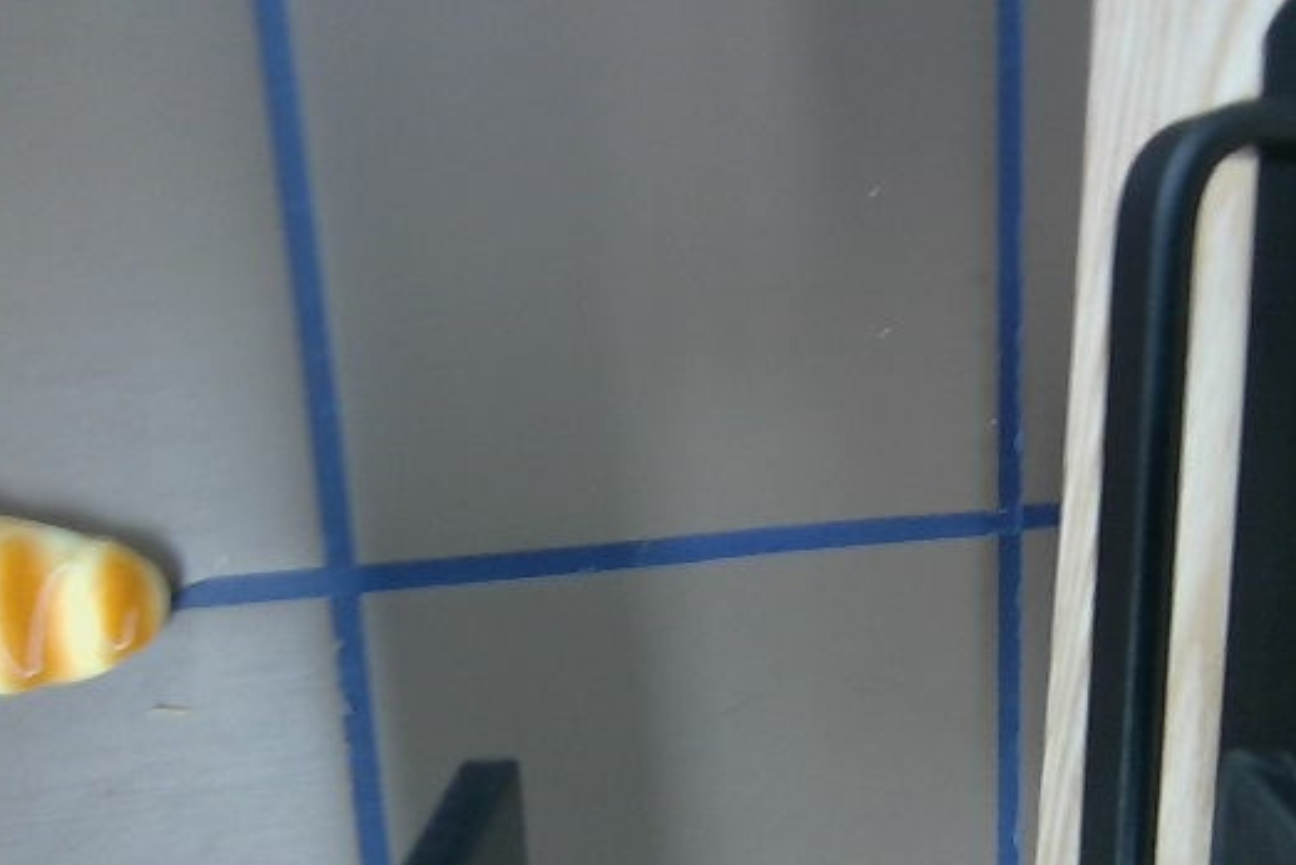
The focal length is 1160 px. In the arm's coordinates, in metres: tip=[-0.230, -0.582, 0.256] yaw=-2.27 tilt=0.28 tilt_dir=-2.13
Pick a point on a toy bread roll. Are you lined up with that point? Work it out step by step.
Toy bread roll: at (60, 601)
Spot straight below the gripper: (635, 504)
Gap right in the image ≈ -0.174 m
Gap up in the image ≈ -0.014 m
Image right, in the arm's axes = (cos(yaw), sin(yaw)) = (cos(-2.27), sin(-2.27)) = (-0.644, -0.765)
Image up, in the arm's axes = (-sin(yaw), cos(yaw)) = (0.765, -0.644)
Move = gap right × image right + gap up × image up = -0.174 × (-0.644, -0.765) + (-0.014) × (0.765, -0.644) = (0.101, 0.142) m
New position = tip + move = (-0.230, -0.582) + (0.101, 0.142) = (-0.129, -0.440) m
Length of the move = √(0.101² + 0.142²) = 0.174 m
Lined up (within 0.02 m)? 0.174 ≥ 0.02, so no
